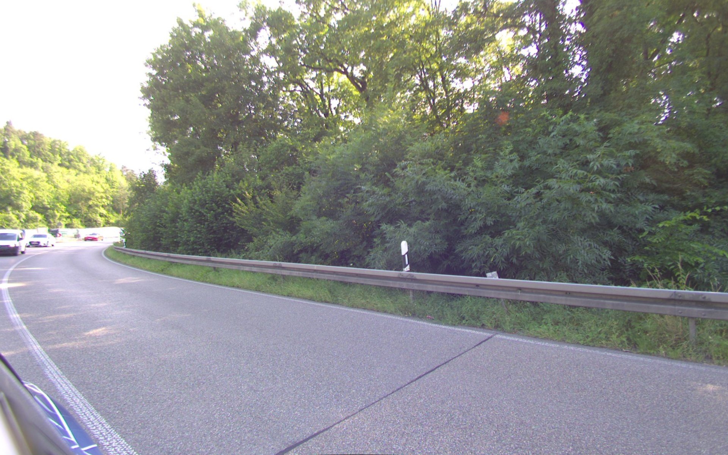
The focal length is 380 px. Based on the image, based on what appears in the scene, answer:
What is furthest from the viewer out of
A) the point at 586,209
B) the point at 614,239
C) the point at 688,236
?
the point at 688,236

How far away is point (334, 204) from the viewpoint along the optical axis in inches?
470

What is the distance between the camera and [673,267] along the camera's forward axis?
6.99 meters

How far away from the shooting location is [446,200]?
768cm

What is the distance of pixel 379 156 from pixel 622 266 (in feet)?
20.7

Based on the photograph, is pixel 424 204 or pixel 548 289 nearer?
pixel 548 289

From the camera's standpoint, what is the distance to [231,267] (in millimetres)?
11282

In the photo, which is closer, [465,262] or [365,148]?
[465,262]

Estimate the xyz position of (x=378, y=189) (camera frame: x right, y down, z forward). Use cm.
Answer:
(49, -86, 906)

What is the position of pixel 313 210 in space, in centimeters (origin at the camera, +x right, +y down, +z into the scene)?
(-137, -46, 1144)

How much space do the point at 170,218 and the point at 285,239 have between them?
1040cm

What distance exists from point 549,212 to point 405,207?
3587 mm

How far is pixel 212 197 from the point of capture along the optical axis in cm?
1710

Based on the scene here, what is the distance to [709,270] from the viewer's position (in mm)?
6533

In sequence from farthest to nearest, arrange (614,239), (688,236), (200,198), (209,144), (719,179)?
1. (209,144)
2. (200,198)
3. (719,179)
4. (688,236)
5. (614,239)

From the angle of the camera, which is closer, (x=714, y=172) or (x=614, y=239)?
(x=614, y=239)

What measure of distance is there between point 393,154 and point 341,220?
7.63ft

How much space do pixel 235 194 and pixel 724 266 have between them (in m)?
16.1

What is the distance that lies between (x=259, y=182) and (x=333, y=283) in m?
11.4

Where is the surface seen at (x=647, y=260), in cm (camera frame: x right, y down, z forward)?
(527, 60, 691)

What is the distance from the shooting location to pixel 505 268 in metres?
6.67

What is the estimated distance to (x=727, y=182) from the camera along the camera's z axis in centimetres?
939

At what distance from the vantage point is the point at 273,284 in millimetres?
9901
